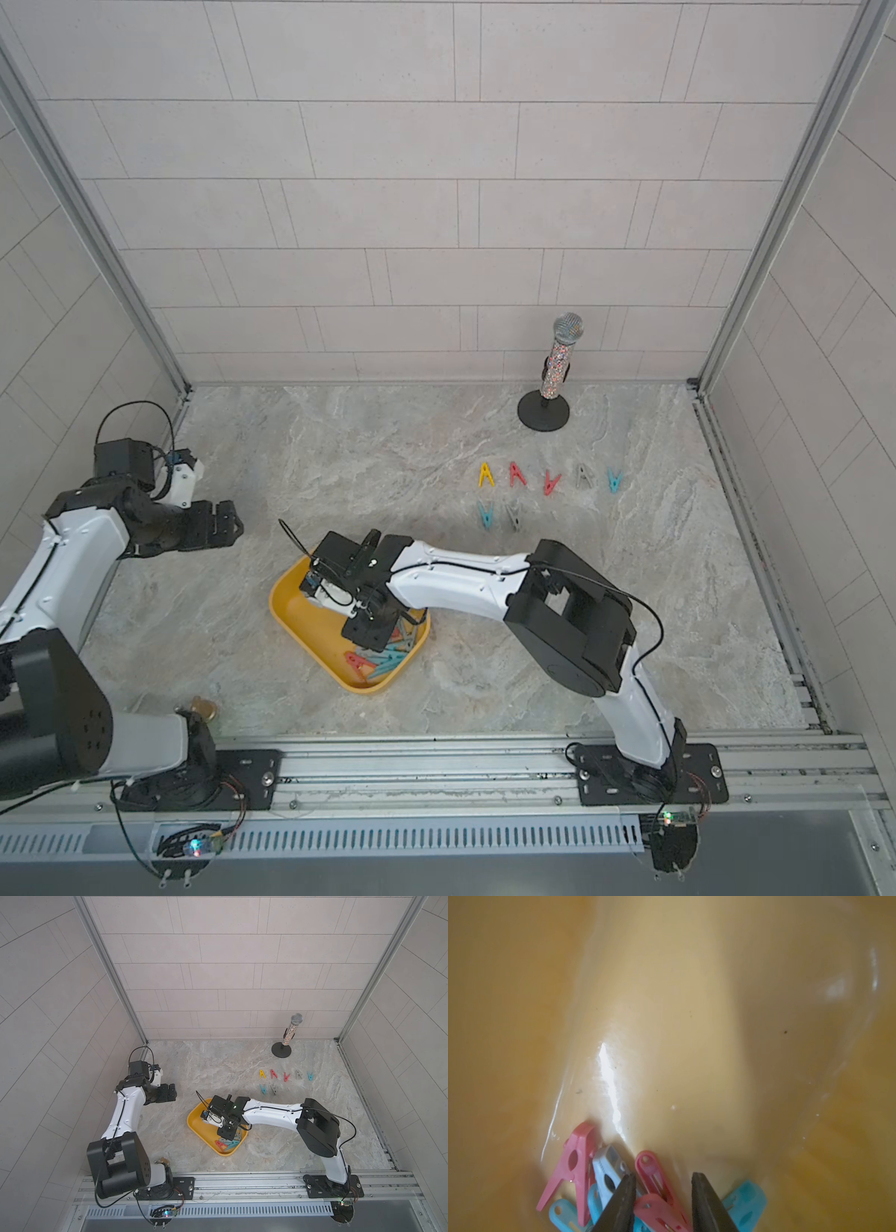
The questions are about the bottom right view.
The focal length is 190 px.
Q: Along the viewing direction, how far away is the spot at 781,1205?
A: Approx. 0.101 m.
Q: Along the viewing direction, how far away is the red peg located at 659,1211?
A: Approx. 0.091 m.
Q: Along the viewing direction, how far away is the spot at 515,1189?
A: Approx. 0.097 m.
